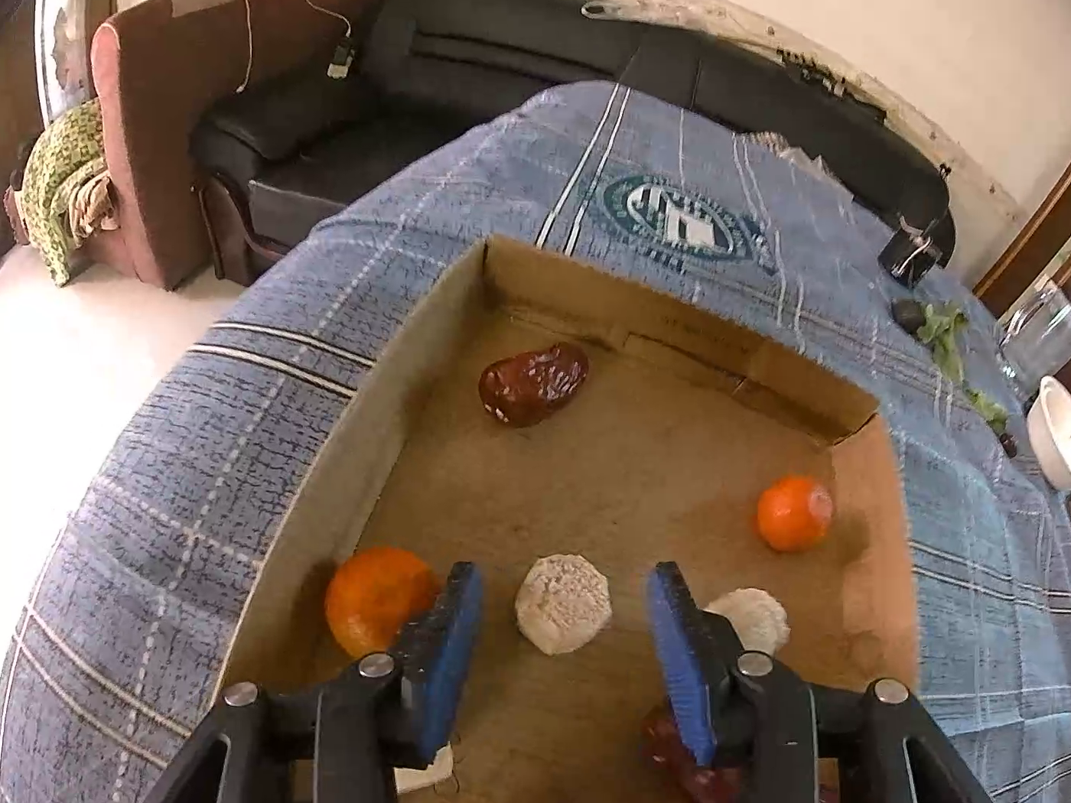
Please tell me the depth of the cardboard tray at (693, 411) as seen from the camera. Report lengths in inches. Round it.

roughly 8 inches

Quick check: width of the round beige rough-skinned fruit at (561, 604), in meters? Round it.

roughly 0.03 meters

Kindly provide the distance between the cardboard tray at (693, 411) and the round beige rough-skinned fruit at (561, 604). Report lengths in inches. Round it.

roughly 4 inches

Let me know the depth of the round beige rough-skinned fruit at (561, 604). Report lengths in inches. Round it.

roughly 5 inches

